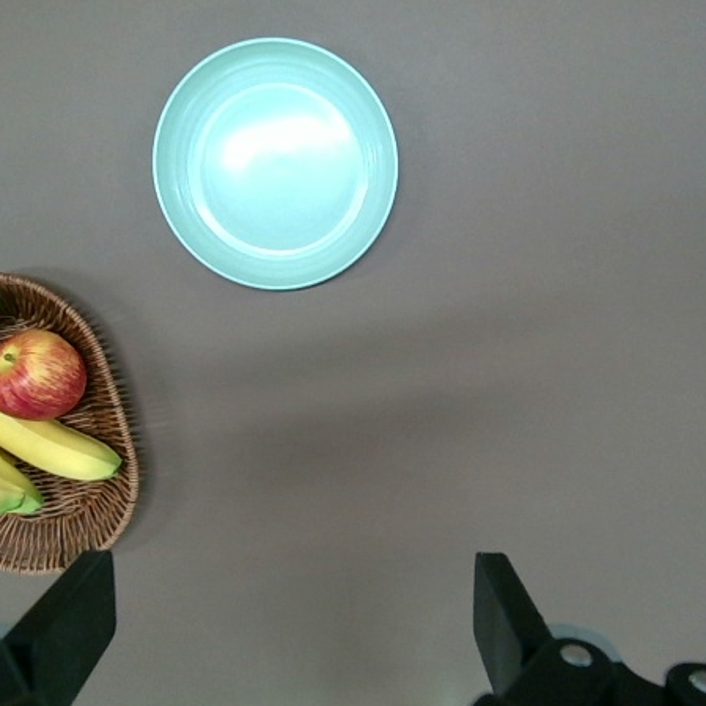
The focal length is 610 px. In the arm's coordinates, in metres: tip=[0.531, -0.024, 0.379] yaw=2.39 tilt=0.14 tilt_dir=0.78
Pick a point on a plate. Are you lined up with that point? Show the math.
Plate: at (275, 148)
Spot straight below the gripper: (325, 308)
Error right in the picture: about -0.036 m
Error up in the picture: about 0.136 m
Picture right, in the arm's axes = (cos(yaw), sin(yaw)) = (cos(2.39), sin(2.39)) = (-0.731, 0.683)
Picture up, in the arm's axes = (-sin(yaw), cos(yaw)) = (-0.683, -0.731)
Move = error right * picture right + error up * picture up = -0.036 * (-0.731, 0.683) + 0.136 * (-0.683, -0.731) = (-0.067, -0.124) m
Goal = tip + move = (0.531, -0.024) + (-0.067, -0.124) = (0.464, -0.148) m
Length of the move = sqrt((-0.067)^2 + (-0.124)^2) = 0.141 m
Lined up (within 0.02 m)? 0.141 >= 0.02, so no
